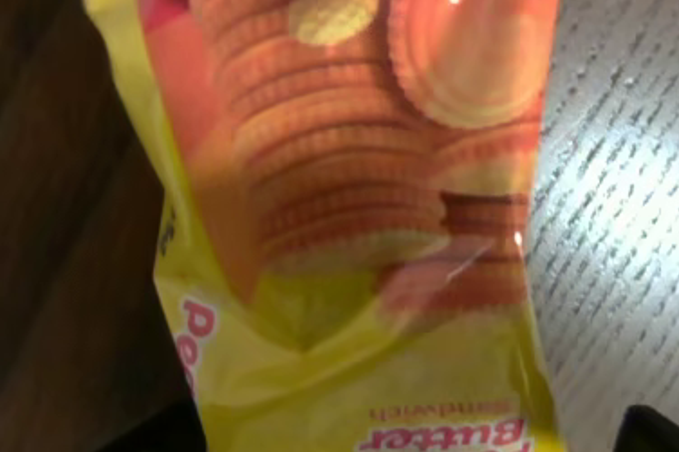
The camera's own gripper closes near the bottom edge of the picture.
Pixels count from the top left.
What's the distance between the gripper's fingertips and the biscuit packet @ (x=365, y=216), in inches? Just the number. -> 1.9
